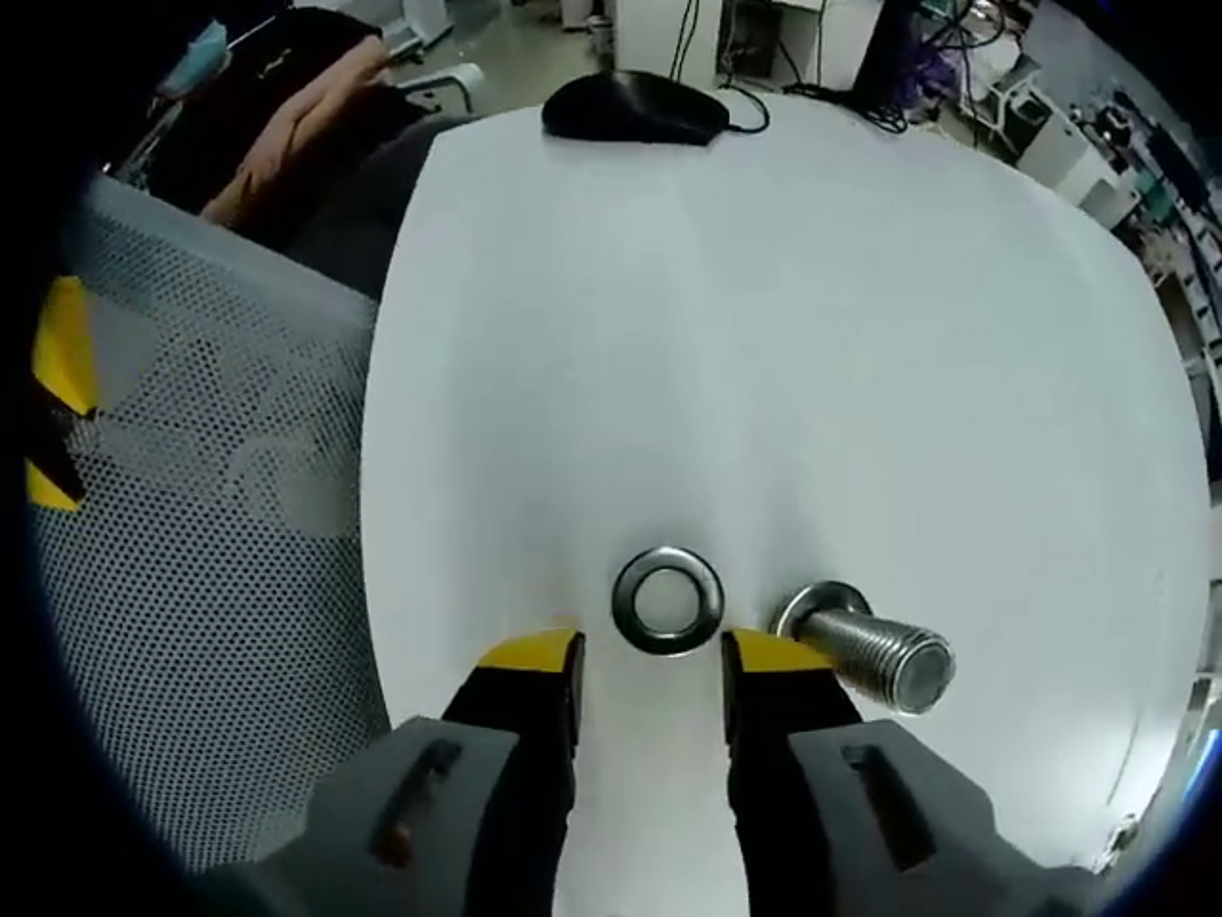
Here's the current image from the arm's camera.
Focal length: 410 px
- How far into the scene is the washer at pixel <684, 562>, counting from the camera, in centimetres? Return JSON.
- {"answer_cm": 12.9}
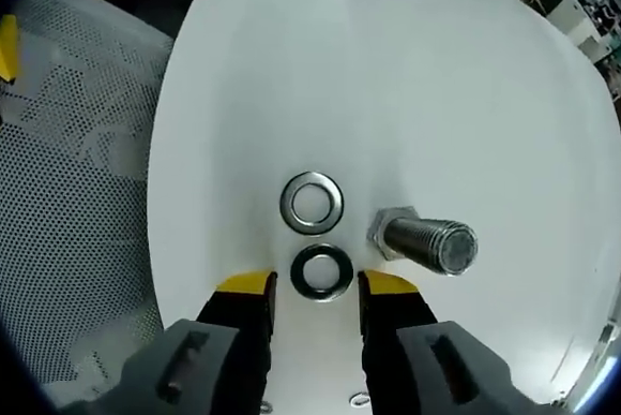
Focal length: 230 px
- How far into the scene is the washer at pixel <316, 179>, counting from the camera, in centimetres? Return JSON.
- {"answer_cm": 13.1}
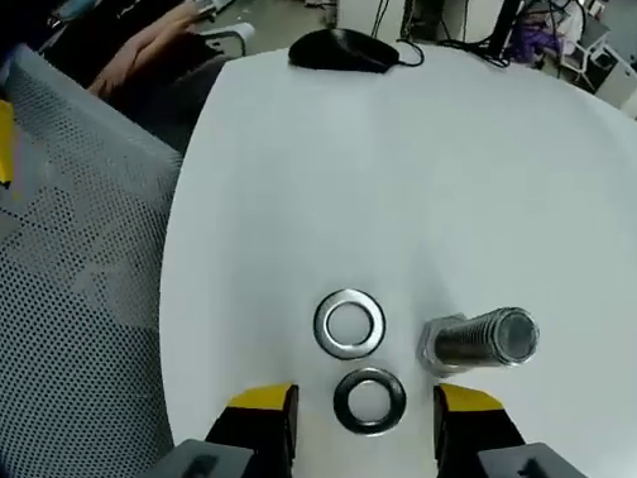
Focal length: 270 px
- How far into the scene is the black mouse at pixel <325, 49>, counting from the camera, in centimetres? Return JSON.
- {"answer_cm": 19.4}
